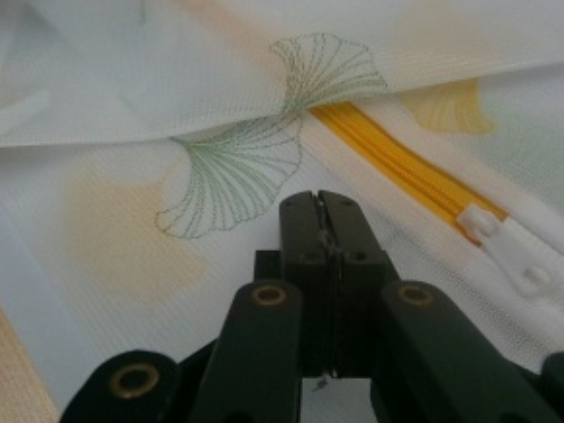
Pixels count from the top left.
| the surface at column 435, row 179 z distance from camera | 11.3 centimetres. |
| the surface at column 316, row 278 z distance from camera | 7.5 centimetres. |
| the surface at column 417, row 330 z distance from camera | 6.2 centimetres. |
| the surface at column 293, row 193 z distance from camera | 11.8 centimetres. |
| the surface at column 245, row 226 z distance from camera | 11.6 centimetres. |
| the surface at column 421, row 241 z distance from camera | 10.8 centimetres. |
